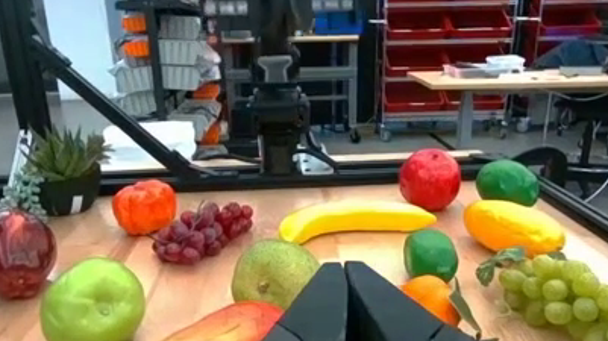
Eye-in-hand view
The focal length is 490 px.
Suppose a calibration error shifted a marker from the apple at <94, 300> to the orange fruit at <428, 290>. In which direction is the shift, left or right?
right
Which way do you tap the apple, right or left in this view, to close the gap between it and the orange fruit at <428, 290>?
right
